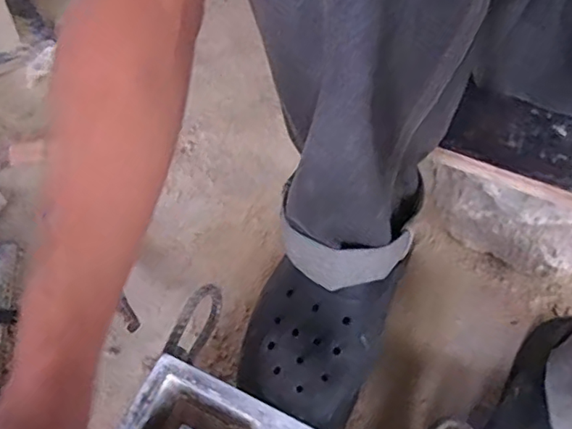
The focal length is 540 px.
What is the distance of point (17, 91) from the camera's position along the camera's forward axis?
0.74 metres

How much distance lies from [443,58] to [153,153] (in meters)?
0.16

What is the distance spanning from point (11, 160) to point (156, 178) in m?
0.42

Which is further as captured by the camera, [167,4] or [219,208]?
[219,208]

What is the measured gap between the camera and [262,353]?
0.47 meters

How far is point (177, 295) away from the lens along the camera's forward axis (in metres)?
0.58

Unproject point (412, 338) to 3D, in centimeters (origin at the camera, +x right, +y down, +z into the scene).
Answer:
(12.1, 12.5, 55.0)

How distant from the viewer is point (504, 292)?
0.58 metres

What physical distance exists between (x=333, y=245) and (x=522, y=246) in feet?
0.83

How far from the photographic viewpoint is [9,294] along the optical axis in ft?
1.85

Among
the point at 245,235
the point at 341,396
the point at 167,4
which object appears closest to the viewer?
the point at 167,4

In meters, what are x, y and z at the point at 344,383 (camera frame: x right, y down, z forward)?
(0.048, 0.145, 0.463)

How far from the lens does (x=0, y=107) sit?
731mm

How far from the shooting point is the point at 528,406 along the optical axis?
45.4cm

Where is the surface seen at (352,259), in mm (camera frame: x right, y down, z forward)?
(48, 35, 418)

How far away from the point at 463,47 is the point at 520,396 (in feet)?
1.00

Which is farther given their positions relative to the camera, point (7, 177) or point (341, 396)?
point (7, 177)

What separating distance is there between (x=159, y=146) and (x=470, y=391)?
0.38m

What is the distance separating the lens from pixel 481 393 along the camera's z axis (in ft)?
1.70

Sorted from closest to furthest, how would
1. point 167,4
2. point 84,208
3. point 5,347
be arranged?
point 84,208 → point 167,4 → point 5,347

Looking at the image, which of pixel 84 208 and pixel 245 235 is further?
pixel 245 235

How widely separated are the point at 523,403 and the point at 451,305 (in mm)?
129

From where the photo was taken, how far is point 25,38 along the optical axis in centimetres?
77.6
